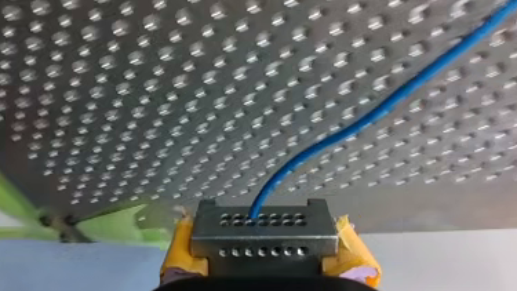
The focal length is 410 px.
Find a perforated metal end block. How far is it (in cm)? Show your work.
Location: (275, 244)
Edge pixels: (192, 237), (337, 237)
Size in pixels = 337 − 192 = 145 px
Physical size ≈ 4.0 cm
Depth = focal length × physical size / size in pixels = 410 × 4.0 / 145 = 11.3 cm
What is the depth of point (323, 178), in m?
0.314
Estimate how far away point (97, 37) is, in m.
0.245
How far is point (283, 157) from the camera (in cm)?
30.3
